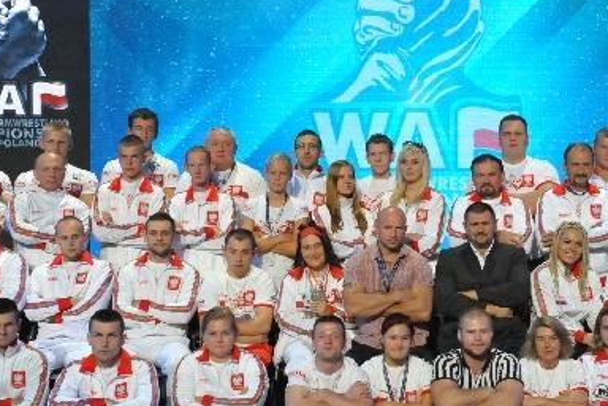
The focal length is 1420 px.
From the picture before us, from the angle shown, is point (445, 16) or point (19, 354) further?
point (445, 16)

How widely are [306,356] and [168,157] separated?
3157 mm

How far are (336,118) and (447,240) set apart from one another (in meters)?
1.25

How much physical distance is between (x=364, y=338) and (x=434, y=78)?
3.00 metres

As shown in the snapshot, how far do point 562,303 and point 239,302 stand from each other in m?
1.91

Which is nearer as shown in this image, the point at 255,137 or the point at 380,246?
the point at 380,246

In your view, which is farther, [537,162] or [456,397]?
[537,162]

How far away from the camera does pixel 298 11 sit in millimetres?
10637

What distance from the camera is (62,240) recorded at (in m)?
8.66

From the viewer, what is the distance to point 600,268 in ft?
28.0

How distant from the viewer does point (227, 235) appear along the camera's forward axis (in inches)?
342

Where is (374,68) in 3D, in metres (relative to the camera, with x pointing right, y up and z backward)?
(0.53, 1.00, -10.65)

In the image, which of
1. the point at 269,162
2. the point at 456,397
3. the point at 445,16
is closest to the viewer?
the point at 456,397

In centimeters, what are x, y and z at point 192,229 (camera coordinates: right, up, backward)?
(-69, -16, -899)

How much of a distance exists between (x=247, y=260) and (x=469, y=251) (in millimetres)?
1314

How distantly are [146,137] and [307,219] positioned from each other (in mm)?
1252

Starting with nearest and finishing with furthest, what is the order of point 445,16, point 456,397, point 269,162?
point 456,397, point 269,162, point 445,16

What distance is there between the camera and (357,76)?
10.7 metres

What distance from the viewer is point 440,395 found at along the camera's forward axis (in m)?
7.57

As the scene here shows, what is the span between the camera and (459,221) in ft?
28.6

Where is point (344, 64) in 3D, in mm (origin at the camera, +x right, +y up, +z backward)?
(302, 1036, -10647)

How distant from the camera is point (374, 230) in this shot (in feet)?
28.2

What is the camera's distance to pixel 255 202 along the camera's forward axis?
361 inches
